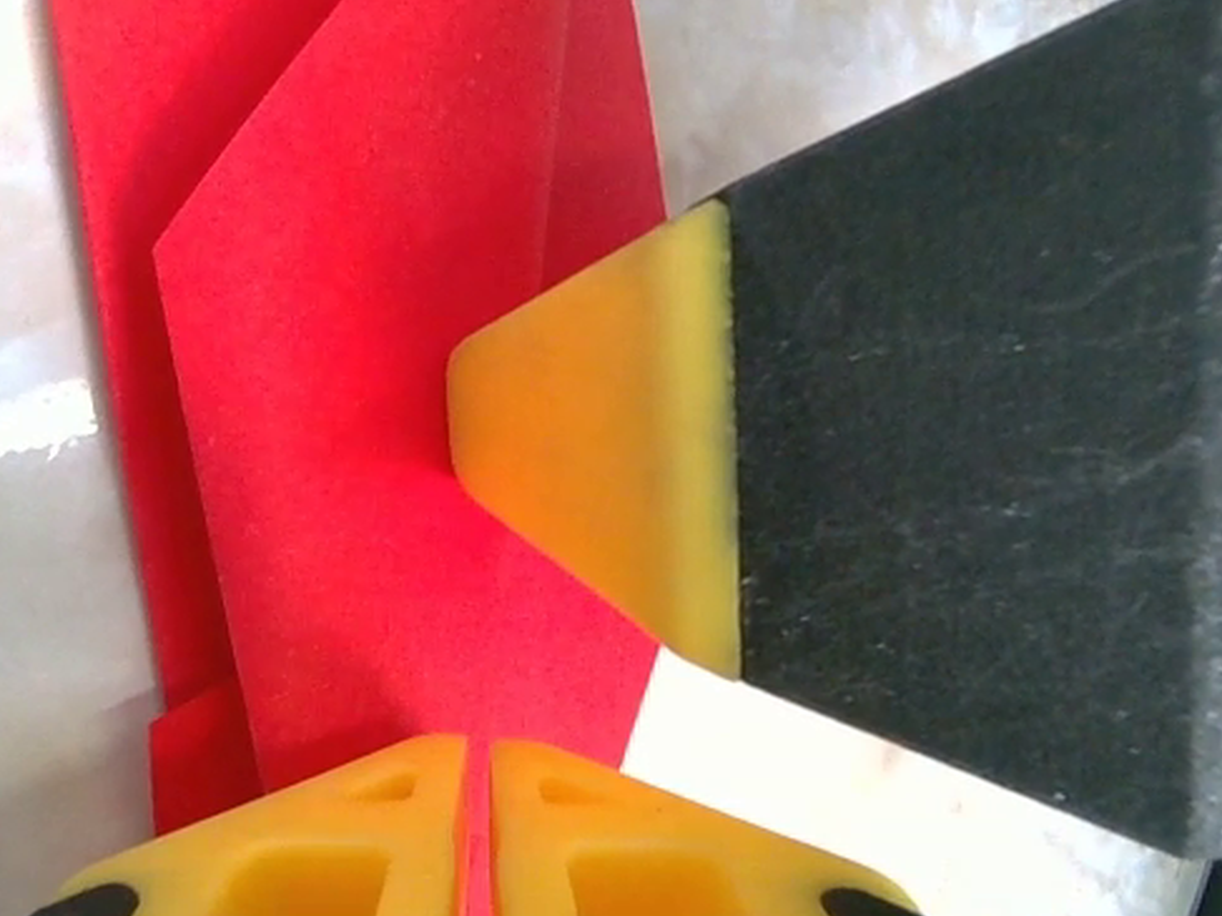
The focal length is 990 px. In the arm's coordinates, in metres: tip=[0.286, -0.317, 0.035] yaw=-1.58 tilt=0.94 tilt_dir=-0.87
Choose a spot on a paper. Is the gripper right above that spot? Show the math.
Paper: pixel (365, 317)
Where the gripper would land: (364, 755)
Error right in the picture ≈ -0.002 m
Error up in the picture ≈ 0.047 m
Picture right, in the arm's axes = (cos(yaw), sin(yaw)) = (cos(-1.58), sin(-1.58)) = (-0.009, -1.000)
Picture up, in the arm's axes = (-sin(yaw), cos(yaw)) = (1.000, -0.009)
Move = error right × picture right + error up × picture up = -0.002 × (-0.009, -1.000) + 0.047 × (1.000, -0.009) = (0.047, 0.002) m
Target = tip + move = (0.286, -0.317) + (0.047, 0.002) = (0.333, -0.315) m
Length of the move = √(0.047² + 0.002²) = 0.047 m
Lined up (within 0.02 m)? 0.047 ≥ 0.02, so no
